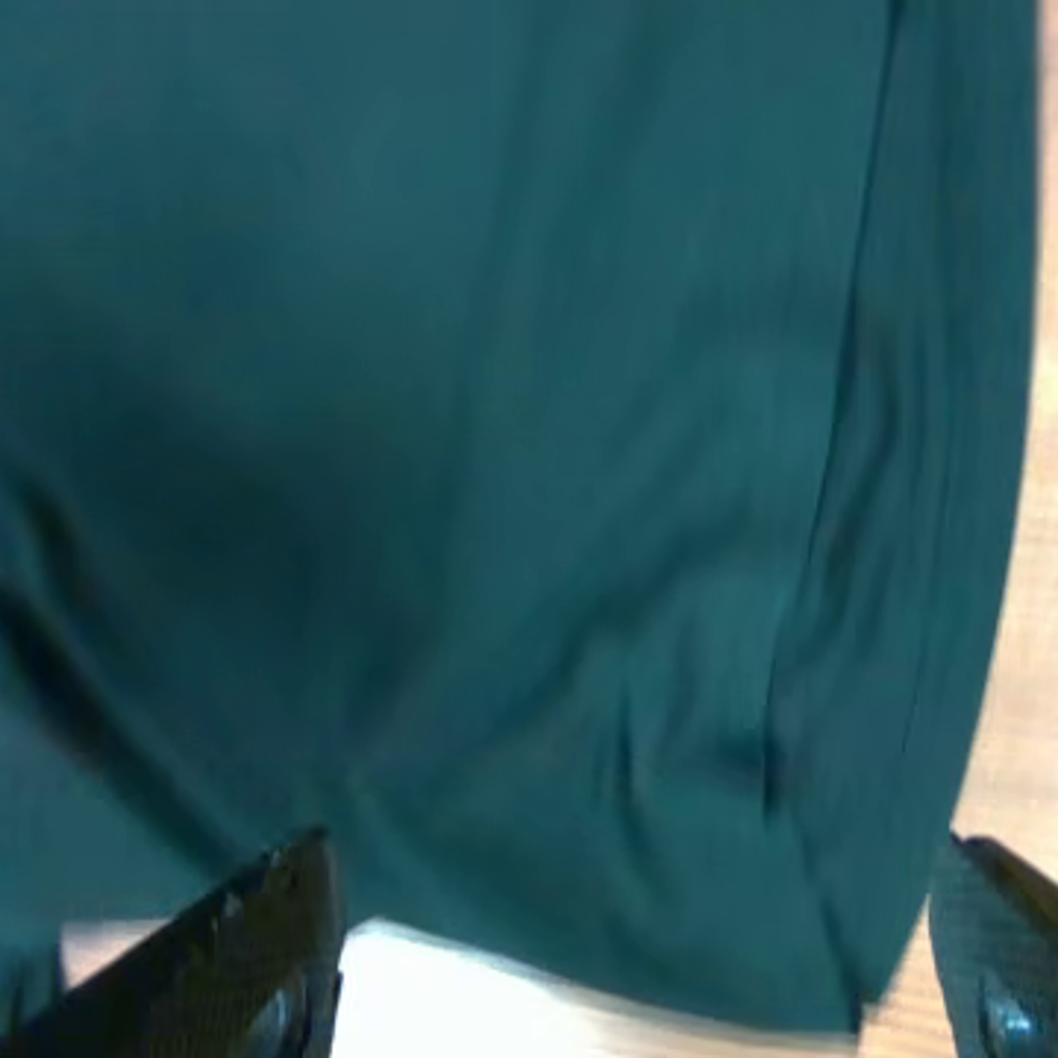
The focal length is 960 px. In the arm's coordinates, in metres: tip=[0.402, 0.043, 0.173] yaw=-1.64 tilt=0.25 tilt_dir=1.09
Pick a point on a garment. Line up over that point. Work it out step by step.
Garment: at (377, 368)
Spot straight below the gripper: (814, 445)
Error right in the image ≈ -0.133 m
Error up in the image ≈ 0.015 m
Image right, in the arm's axes = (cos(yaw), sin(yaw)) = (cos(-1.64), sin(-1.64)) = (-0.069, -0.998)
Image up, in the arm's axes = (-sin(yaw), cos(yaw)) = (0.998, -0.069)
Move = error right × image right + error up × image up = -0.133 × (-0.069, -0.998) + 0.015 × (0.998, -0.069) = (0.024, 0.132) m
New position = tip + move = (0.402, 0.043) + (0.024, 0.132) = (0.426, 0.175) m
Distance to move = √(0.024² + 0.132²) = 0.134 m
Lined up before moving (within 0.02 m)? 0.134 ≥ 0.02, so no
